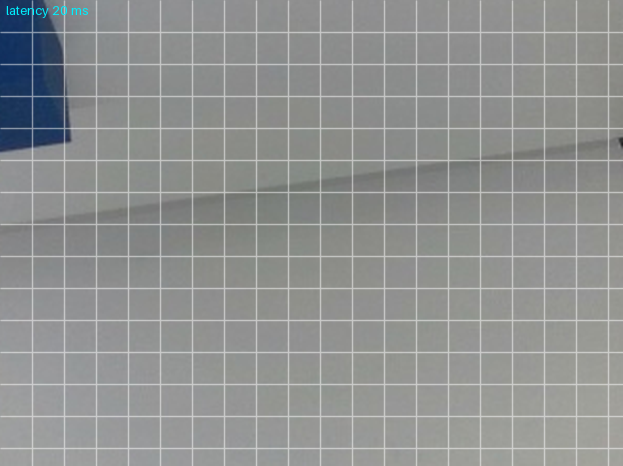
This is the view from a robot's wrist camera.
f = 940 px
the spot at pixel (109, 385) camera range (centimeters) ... 59
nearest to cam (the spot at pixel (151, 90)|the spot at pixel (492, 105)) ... spot at pixel (151, 90)
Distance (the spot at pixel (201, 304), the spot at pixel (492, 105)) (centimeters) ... 22
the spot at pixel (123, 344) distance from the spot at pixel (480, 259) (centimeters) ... 24
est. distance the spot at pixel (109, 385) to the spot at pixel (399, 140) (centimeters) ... 24
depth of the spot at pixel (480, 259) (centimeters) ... 63
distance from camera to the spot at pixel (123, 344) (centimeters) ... 60
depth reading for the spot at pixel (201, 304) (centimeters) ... 61
